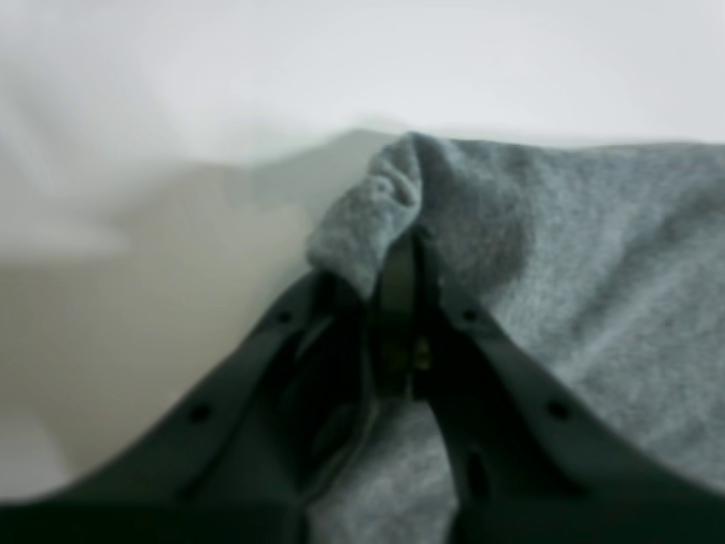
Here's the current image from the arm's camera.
(1) From the camera, how far is the surface at (442, 175)?
Solution: About 11.7 cm
(2) How far does the surface at (462, 227) sit from the surface at (714, 437)?
Solution: About 12.2 cm
(3) What depth would a depth sensor at the camera report for the surface at (497, 66)?
Solution: About 12.8 cm
(4) When you look at this photo, can you tell me which of the two, the surface at (31, 93) or the surface at (714, 437), is positioned farther away from the camera that took it?
Solution: The surface at (714, 437)
(5) Depth estimate for the surface at (462, 227), please.
Solution: About 11.8 cm
